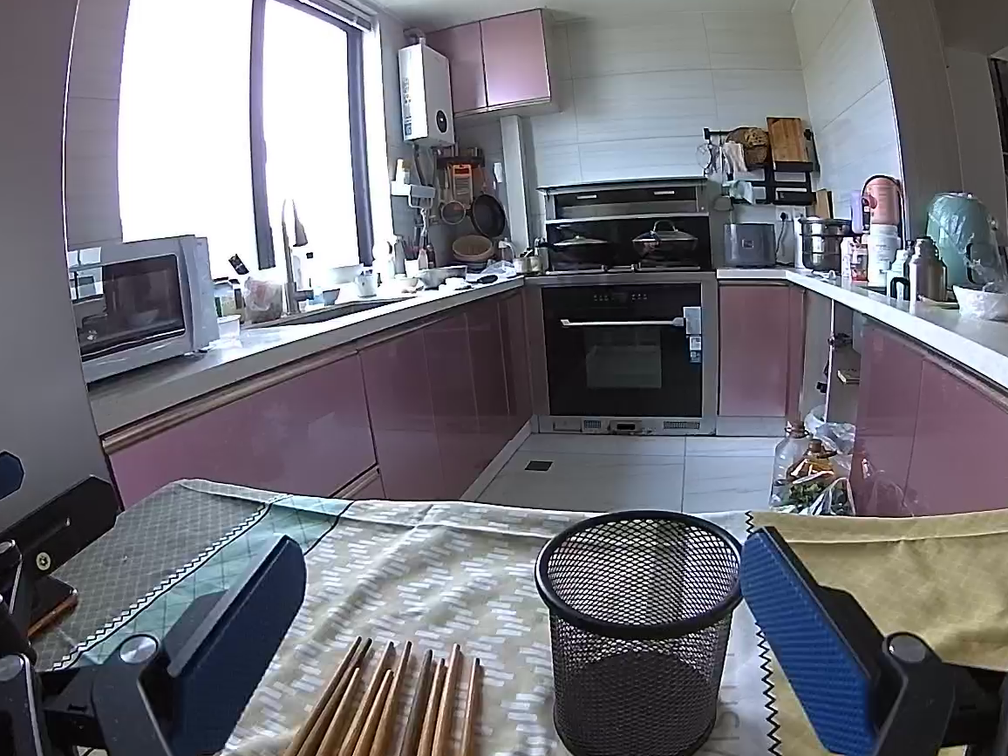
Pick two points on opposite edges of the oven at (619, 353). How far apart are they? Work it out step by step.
Real span ≈ 85.6 cm
Opposite edges: (537, 355), (715, 352)
Apparent span = sqrt((715 - 537)^2 + (355 - 352)^2) = 178 px
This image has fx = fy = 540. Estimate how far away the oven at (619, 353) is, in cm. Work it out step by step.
Distance = focal length * real span / apparent span = 540 * 85.6 / 178 = 259.7 cm
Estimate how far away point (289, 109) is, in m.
1.877
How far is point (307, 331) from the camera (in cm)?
118.3
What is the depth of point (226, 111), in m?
1.522
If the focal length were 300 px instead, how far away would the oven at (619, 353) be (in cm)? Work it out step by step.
Distance = focal length * real span / apparent span = 300 * 85.6 / 178 = 144.3 cm
